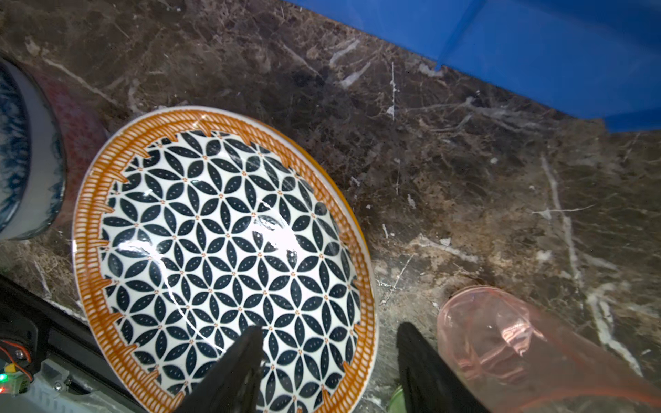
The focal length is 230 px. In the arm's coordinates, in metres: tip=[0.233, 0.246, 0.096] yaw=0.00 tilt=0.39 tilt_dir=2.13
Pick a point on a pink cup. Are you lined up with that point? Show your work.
Pink cup: at (501, 343)
Going straight down, the gripper lands at: (342, 287)
Error right in the image: about 0.108 m
Error up in the image: about -0.052 m
Image right, in the arm's axes = (cos(yaw), sin(yaw)) = (cos(0.00), sin(0.00)) = (1.000, 0.000)
Image up, in the arm's axes = (-sin(yaw), cos(yaw)) = (0.000, 1.000)
Move = error right * image right + error up * image up = 0.108 * (1.000, 0.000) + (-0.052) * (0.000, 1.000) = (0.108, -0.052) m
Goal = tip + move = (0.233, 0.246) + (0.108, -0.052) = (0.341, 0.194) m
Length of the move = sqrt(0.108^2 + (-0.052)^2) = 0.120 m
Lined up (within 0.02 m)? 0.120 >= 0.02, so no
